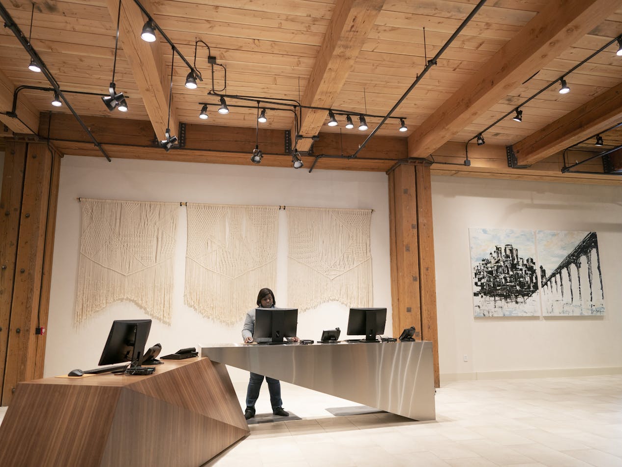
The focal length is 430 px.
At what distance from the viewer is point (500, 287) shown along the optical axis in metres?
8.00

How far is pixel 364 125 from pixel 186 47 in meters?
2.28

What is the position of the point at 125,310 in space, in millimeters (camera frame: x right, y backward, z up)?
(-2846, -6721, -1187)

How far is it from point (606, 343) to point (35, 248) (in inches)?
391

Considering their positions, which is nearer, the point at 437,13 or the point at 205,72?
the point at 437,13

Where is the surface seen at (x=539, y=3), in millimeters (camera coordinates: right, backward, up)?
(2209, -4162, 2227)

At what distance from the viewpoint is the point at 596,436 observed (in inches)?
166

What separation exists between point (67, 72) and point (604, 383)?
9.29 metres

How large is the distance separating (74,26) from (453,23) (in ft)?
12.8

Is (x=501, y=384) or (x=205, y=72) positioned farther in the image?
(x=501, y=384)

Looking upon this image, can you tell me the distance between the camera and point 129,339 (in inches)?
143

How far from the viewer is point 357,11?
12.1 feet

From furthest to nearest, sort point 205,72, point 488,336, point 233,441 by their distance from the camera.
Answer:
1. point 488,336
2. point 205,72
3. point 233,441

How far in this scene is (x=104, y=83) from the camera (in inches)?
223

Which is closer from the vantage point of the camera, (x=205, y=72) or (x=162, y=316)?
(x=205, y=72)

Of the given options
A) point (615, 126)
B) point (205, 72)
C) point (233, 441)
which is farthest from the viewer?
point (615, 126)

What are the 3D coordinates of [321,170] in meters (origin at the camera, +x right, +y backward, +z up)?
(0.20, -7.72, 1.13)

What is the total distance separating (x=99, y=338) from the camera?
6602mm

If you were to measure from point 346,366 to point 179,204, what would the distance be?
3.94m

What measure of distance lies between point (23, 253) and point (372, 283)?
528cm

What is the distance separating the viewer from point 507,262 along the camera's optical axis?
8087mm

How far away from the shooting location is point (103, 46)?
190 inches

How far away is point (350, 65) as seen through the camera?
14.8ft
